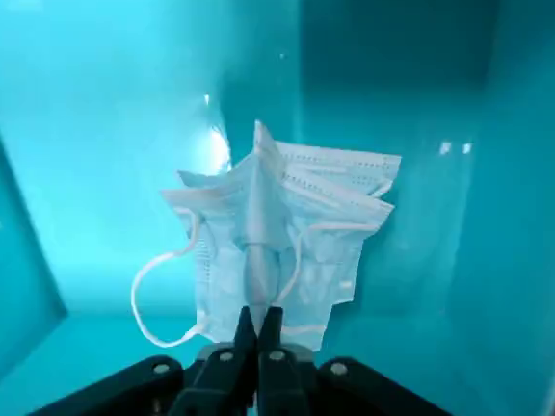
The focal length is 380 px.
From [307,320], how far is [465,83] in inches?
6.16

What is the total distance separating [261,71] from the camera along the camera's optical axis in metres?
0.210

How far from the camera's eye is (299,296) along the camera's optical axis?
0.618 feet

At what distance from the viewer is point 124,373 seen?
10.2 centimetres

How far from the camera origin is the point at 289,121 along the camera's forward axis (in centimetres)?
22.1

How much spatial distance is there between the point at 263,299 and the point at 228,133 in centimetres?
10.9

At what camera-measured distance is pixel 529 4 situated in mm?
168

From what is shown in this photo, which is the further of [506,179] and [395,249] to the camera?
[395,249]

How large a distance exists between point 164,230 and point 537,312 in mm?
220

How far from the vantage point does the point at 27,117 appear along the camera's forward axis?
0.753 ft

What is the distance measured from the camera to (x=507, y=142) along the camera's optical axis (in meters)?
0.191

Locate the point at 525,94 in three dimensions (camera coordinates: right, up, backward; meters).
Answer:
(0.118, 0.054, -0.175)

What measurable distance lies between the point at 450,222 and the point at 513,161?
65 millimetres

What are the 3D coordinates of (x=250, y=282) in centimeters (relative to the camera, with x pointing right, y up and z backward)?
(-1.2, -3.3, -16.5)

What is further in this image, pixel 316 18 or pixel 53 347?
pixel 53 347

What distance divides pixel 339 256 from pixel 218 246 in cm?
6.1

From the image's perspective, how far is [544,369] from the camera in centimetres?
17.0

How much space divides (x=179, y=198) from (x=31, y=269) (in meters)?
0.163

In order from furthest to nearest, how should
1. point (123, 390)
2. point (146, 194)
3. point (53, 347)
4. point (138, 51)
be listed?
1. point (53, 347)
2. point (146, 194)
3. point (138, 51)
4. point (123, 390)

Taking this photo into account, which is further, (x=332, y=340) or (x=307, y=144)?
(x=332, y=340)

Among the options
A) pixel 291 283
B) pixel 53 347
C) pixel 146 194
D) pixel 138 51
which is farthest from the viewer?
pixel 53 347

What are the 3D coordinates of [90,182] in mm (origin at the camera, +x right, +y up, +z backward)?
(-123, 17, -246)

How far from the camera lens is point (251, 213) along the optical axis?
17.1 centimetres
